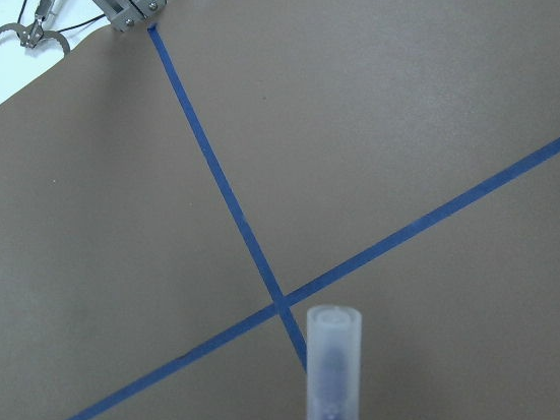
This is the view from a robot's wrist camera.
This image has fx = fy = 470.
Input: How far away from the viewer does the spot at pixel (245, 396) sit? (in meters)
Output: It's about 0.370 m away.
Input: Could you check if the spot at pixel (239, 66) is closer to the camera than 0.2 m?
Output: no
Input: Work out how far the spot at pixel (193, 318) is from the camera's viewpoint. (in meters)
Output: It's 0.407 m away.
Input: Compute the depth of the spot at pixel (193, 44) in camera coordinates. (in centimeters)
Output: I'd estimate 50.7 cm.
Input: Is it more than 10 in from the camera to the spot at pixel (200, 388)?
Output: yes
